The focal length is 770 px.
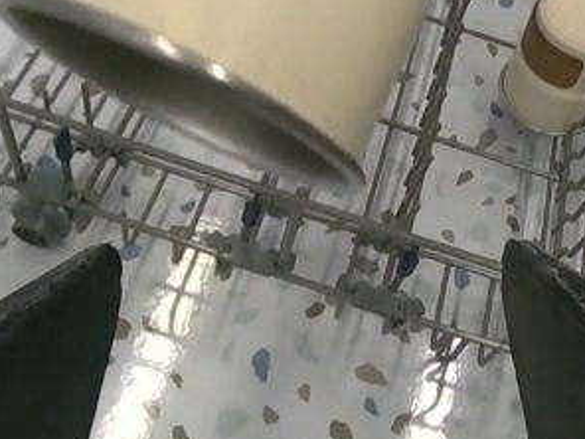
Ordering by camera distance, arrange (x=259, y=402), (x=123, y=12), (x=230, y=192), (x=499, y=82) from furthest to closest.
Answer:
1. (x=499, y=82)
2. (x=230, y=192)
3. (x=259, y=402)
4. (x=123, y=12)

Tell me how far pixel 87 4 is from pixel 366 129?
0.173 feet

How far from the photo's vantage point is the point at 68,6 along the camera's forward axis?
0.399 feet

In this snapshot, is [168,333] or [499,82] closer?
[168,333]

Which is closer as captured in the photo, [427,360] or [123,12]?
[123,12]

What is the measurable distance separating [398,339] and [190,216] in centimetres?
15.4

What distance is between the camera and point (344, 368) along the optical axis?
480 mm

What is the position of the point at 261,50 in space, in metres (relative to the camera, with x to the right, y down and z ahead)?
(-0.005, -0.027, 0.121)

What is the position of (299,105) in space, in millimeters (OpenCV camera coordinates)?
(1, -19, 125)

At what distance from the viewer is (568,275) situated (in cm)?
12.1

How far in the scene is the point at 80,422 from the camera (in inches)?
5.17

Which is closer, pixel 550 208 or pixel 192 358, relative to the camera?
pixel 192 358

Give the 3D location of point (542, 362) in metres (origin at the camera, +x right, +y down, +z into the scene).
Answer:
(0.039, 0.022, 0.121)

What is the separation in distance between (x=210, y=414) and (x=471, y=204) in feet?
0.75

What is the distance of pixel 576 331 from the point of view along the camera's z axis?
0.334 ft

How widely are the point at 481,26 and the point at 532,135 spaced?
111 mm

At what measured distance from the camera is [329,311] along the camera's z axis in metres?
0.49

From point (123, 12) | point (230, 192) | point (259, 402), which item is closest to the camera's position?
point (123, 12)

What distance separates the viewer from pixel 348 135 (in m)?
0.13

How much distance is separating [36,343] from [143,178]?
0.41 meters

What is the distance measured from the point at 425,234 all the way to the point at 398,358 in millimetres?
91

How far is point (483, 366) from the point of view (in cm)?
49.2

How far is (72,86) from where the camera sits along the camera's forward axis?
544 mm
